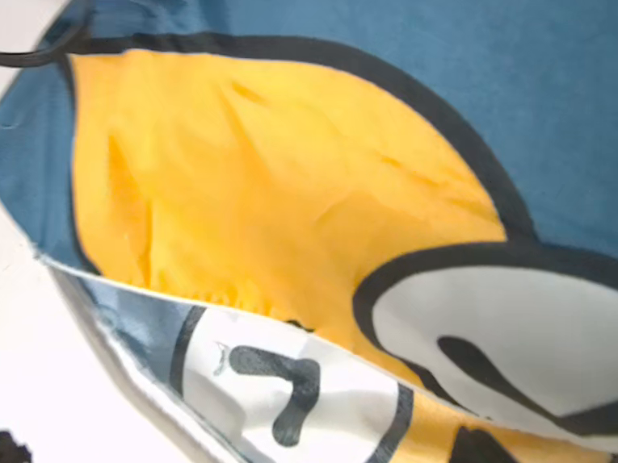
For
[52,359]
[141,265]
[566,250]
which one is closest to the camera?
[566,250]

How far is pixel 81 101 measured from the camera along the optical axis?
0.603 feet

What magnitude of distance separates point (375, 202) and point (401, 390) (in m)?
0.113

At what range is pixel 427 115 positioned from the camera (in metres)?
0.125

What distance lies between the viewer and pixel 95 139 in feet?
0.602

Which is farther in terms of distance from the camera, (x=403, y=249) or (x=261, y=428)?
(x=261, y=428)

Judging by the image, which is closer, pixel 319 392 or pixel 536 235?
pixel 536 235

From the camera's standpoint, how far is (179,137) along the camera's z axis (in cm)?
16.1

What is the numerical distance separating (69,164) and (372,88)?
0.123 m

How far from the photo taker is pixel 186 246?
0.581 feet

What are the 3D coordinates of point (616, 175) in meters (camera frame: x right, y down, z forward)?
(0.058, -0.011, 0.112)

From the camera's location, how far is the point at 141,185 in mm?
177

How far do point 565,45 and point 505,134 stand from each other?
2.0 cm

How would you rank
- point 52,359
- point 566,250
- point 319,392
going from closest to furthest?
point 566,250 < point 319,392 < point 52,359

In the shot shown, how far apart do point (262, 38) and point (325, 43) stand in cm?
1.9

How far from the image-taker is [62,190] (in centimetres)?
19.6

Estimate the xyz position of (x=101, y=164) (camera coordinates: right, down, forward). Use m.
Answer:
(-0.074, -0.022, 0.184)

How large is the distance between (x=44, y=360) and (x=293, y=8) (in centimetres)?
22.9

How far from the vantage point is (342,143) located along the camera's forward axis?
13.5cm

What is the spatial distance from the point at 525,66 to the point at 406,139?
0.028 meters

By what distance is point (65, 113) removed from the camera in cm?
19.0

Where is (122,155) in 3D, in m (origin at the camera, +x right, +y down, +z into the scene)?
(-0.064, -0.025, 0.178)
